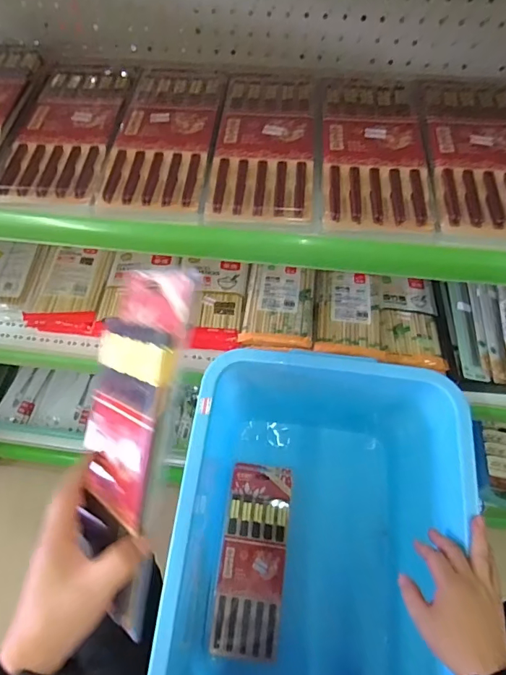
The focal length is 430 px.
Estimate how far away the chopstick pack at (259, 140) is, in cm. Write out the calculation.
Edges: (259, 76), (259, 222)
Actual span: about 17.0 cm
Span in the image = 222 - 76 = 146 px
Distance from the camera = focal length * actual span / span in the image = 430 * 17.0 / 146 = 50.1 cm
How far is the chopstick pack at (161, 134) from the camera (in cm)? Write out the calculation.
Edges: (177, 71), (145, 213)
Actual span: about 17.3 cm
Span in the image = sqrt((177 - 145)^2 + (213 - 71)^2) = 146 px
Distance from the camera = focal length * actual span / span in the image = 430 * 17.3 / 146 = 51.0 cm
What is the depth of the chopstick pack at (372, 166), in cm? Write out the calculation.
Edges: (377, 83), (377, 231)
Actual span: about 16.7 cm
Span in the image = 231 - 83 = 148 px
Distance from the camera = focal length * actual span / span in the image = 430 * 16.7 / 148 = 48.5 cm
